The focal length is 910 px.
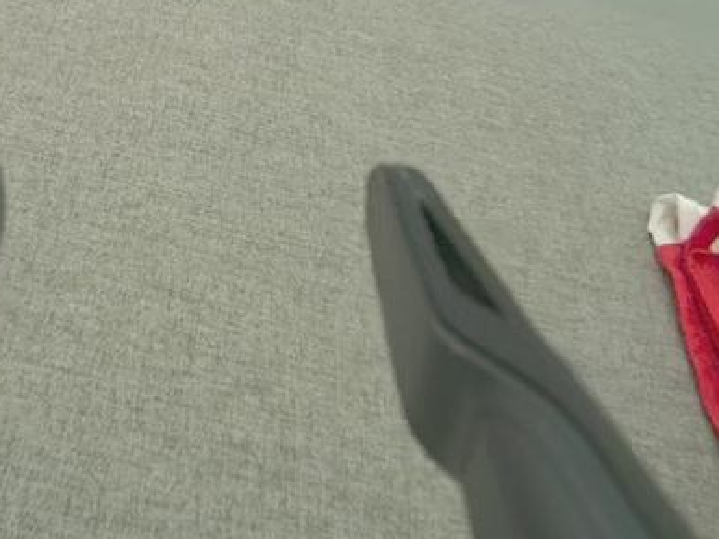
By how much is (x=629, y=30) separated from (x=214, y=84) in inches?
9.27

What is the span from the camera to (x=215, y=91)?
28.3 centimetres

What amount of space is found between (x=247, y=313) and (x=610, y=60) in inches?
9.33

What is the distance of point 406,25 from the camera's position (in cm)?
36.0

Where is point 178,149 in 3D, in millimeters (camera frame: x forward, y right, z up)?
(258, -52, 35)

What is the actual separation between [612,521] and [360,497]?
14.4 centimetres

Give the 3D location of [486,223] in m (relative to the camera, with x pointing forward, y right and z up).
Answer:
(0.283, 0.036, 0.015)

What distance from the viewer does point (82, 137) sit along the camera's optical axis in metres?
0.247

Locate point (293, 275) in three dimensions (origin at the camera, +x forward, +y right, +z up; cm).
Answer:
(24.2, -1.8, -0.1)

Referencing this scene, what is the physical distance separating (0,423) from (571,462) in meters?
0.145

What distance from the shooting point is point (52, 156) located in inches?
9.39

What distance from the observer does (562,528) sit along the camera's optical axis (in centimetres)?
7.1

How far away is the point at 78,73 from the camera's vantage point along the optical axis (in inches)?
10.41

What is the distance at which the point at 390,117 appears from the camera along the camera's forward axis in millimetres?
305

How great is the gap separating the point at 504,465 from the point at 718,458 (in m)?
0.196

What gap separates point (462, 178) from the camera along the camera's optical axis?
295 mm

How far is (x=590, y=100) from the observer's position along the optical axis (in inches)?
14.20
